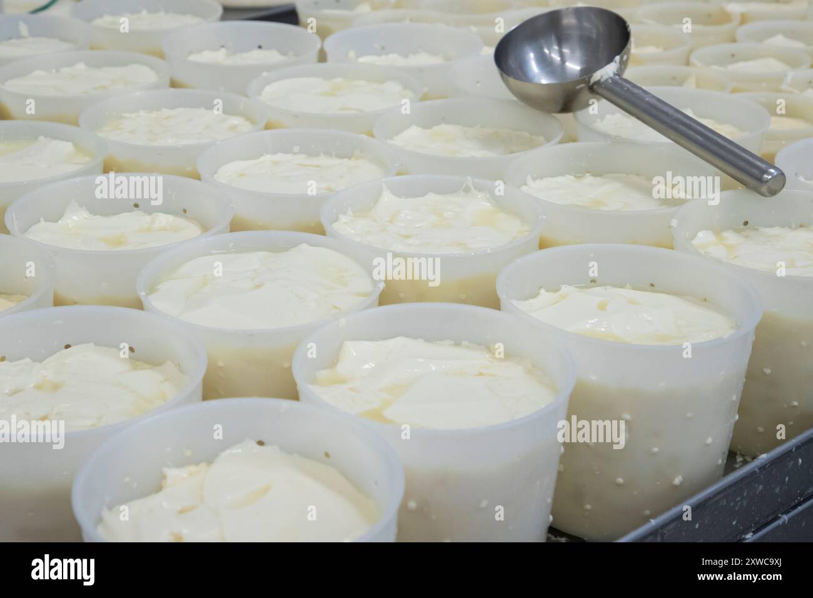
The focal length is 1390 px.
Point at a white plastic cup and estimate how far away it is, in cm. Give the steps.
Location: (236, 427)
Edge pixels: (82, 464), (392, 449)
Size in pixels = sqrt((392 - 82)^2 + (464 - 449)^2) = 310 px
Actual size ≈ 11.2 cm
Distance = focal length * actual size / size in pixels = 1390 * 11.2 / 310 = 50.2 cm
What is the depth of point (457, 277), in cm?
63.3
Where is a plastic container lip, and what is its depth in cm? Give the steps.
Location: (244, 402)
Edge pixels: (83, 463), (395, 453)
Size in pixels = sqrt((395 - 83)^2 + (463 - 453)^2) = 312 px
Actual size ≈ 10.9 cm
Distance = focal length * actual size / size in pixels = 1390 * 10.9 / 312 = 48.6 cm
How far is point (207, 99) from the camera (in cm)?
85.9
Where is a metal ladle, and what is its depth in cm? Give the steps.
Location: (592, 70)
Edge pixels: (509, 31), (782, 184)
Size in pixels = sqrt((782 - 509)^2 + (184 - 31)^2) = 313 px
Actual size ≈ 18.2 cm
Distance = focal length * actual size / size in pixels = 1390 * 18.2 / 313 = 80.8 cm
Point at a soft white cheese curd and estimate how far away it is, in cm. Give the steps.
Location: (246, 503)
Edge pixels: (102, 513), (368, 498)
Size in pixels = sqrt((368 - 102)^2 + (513 - 498)^2) = 266 px
Actual size ≈ 9.4 cm
Distance = focal length * actual size / size in pixels = 1390 * 9.4 / 266 = 49.1 cm
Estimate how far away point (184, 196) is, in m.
0.719
